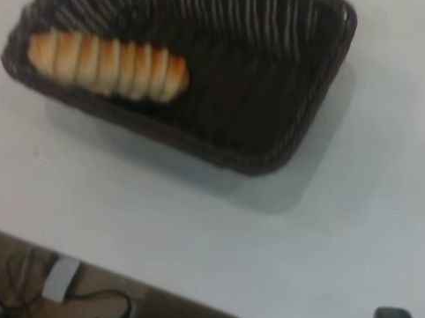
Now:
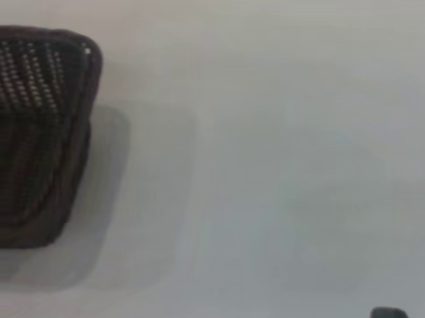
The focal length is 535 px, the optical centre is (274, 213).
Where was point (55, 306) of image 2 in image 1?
[263, 229]
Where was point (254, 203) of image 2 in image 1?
out of view
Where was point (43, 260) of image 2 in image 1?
[261, 187]
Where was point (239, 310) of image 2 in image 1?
[411, 280]
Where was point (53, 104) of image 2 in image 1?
[298, 51]
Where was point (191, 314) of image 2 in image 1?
[369, 270]
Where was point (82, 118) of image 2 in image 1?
[326, 81]
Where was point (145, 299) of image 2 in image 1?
[334, 245]
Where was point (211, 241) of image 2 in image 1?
[402, 211]
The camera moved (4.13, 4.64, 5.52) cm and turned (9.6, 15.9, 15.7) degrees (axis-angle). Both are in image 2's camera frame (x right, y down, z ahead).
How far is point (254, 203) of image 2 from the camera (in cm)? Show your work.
Same point in image 1: out of view, so can't triangulate
Depth by eye ~ 49.3 cm
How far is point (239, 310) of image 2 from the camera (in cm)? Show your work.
Same point in image 1: (411, 280)
Lens distortion: small
With the camera's turn undone = (411, 280) rotated by (-9.6, -15.9, -15.7) degrees = (288, 349)
Parallax in x = 288 - 239 = 49 px
Pixels from centre = 288 - 274 = 14 px
Depth = (focal length * move right - pixels from centre * move ahead) / parallax = (535 * 4.13 - 14 * 5.52) / 49 = (2209.55 - 77.28) / 49 = 2132.27 / 49 = 43.5 cm
